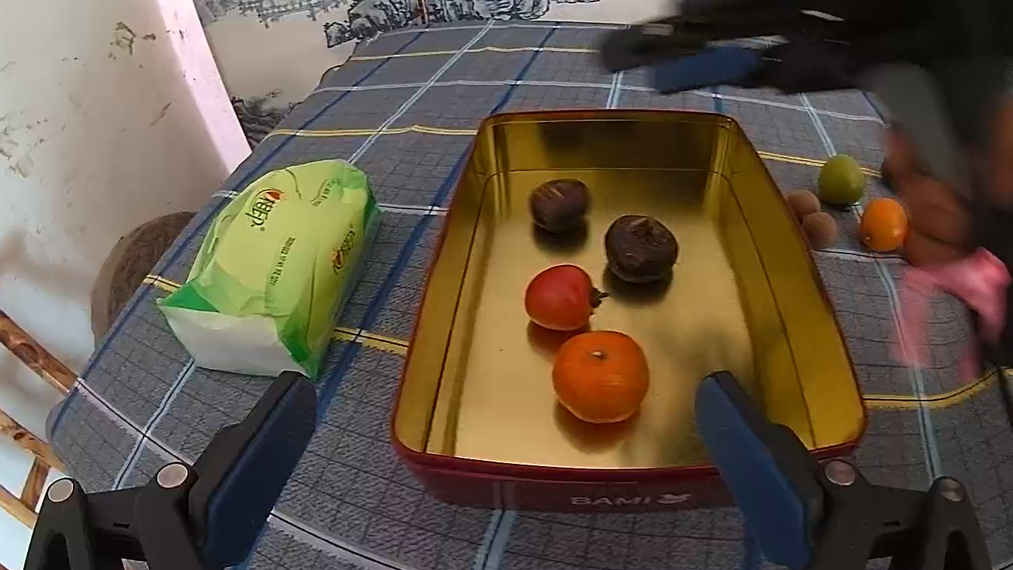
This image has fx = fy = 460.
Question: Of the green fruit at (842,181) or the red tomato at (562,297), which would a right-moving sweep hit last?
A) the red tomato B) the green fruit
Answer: B) the green fruit

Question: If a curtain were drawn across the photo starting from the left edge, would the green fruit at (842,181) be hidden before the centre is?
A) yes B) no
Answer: B) no

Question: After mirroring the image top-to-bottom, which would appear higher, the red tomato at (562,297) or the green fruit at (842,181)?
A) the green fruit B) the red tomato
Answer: B) the red tomato

